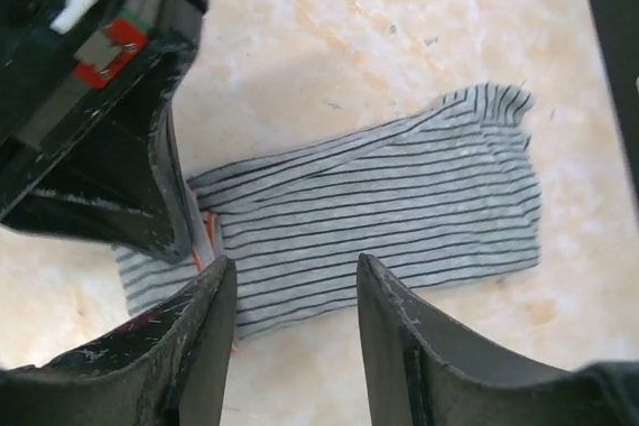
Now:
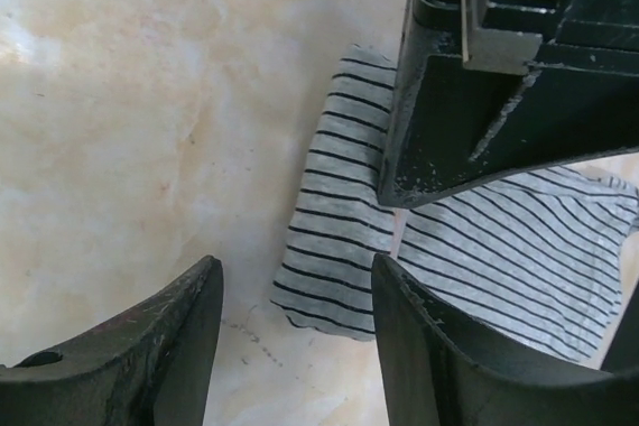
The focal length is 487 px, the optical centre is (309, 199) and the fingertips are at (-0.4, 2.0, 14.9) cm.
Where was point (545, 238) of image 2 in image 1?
[396, 187]
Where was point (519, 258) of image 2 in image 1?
[375, 218]
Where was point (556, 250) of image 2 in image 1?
[423, 187]
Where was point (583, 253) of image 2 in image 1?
[456, 172]
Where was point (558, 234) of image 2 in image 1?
[411, 175]
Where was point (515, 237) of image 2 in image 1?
[352, 207]
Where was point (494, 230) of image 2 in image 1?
[320, 216]
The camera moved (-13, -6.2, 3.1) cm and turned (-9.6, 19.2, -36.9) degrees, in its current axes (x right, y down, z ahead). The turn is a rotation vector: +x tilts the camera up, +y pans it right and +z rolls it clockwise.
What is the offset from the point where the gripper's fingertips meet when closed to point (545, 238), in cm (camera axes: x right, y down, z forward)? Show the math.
Match in image 1: (396, 187)
Lens distortion: small
With the camera's turn undone = (396, 187) rotated by (9.6, -19.2, 36.9) degrees = (258, 113)
Disparity in x = 258 − 545 = -287 px
Pixels from centre = 258 − 309 = -51 px
Depth = (focal length × move right − pixels from centre × move ahead) ÷ disparity = (487 × (-13) − (-51) × 3.1) ÷ (-287) = (-6331 − (-158.1)) ÷ (-287) = -6172.9 ÷ (-287) = 21.5 cm
Right of the camera = (x − centre x) × depth ÷ focal length = (545 − 309) × 21.5 ÷ 487 = 10.4 cm
Down from the camera = (y − centre y) × depth ÷ focal length = (238 − 199) × 21.5 ÷ 487 = 1.7 cm
Offset = (right, down, depth) − fingertips = (10.4, 1.7, 21.5) − (-0.4, 2.0, 14.9) = (10.8, -0.3, 6.6) cm
Is that point where the fingertips would close? no
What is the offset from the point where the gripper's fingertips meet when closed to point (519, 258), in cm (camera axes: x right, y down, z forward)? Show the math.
Match in image 1: (375, 218)
Lens distortion: small
With the camera's turn undone = (375, 218) rotated by (9.6, -19.2, 36.9) degrees = (222, 125)
Disparity in x = 222 − 519 = -297 px
Pixels from centre = 222 − 309 = -87 px
Depth = (focal length × move right − pixels from centre × move ahead) ÷ disparity = (487 × (-13) − (-87) × 3.1) ÷ (-297) = (-6331 − (-269.7)) ÷ (-297) = -6061.3 ÷ (-297) = 20.4 cm
Right of the camera = (x − centre x) × depth ÷ focal length = (519 − 309) × 20.4 ÷ 487 = 8.8 cm
Down from the camera = (y − centre y) × depth ÷ focal length = (258 − 199) × 20.4 ÷ 487 = 2.5 cm
Offset = (right, down, depth) − fingertips = (8.8, 2.5, 20.4) − (-0.4, 2.0, 14.9) = (9.2, 0.5, 5.5) cm
Is that point where the fingertips would close? no
